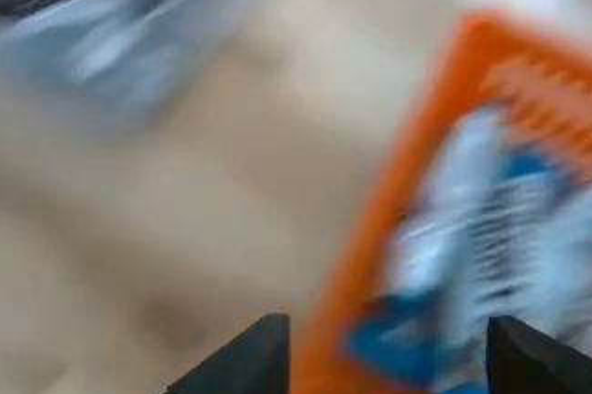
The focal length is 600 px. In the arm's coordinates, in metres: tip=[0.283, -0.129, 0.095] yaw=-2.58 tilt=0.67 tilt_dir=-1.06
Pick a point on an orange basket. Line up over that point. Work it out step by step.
Orange basket: pixel (569, 270)
Going straight down, the gripper lands at: (366, 390)
Offset right in the image ≈ 0.066 m
Offset up in the image ≈ 0.038 m
Image right, in the arm's axes = (cos(yaw), sin(yaw)) = (cos(-2.58), sin(-2.58)) = (-0.846, -0.533)
Image up, in the arm's axes = (-sin(yaw), cos(yaw)) = (0.533, -0.846)
Move = offset right * image right + offset up * image up = 0.066 * (-0.846, -0.533) + 0.038 * (0.533, -0.846) = (-0.036, -0.067) m
Goal = tip + move = (0.283, -0.129) + (-0.036, -0.067) = (0.247, -0.196) m
Length of the move = sqrt((-0.036)^2 + (-0.067)^2) = 0.076 m
Lined up before moving (within 0.02 m)? 0.076 >= 0.02, so no
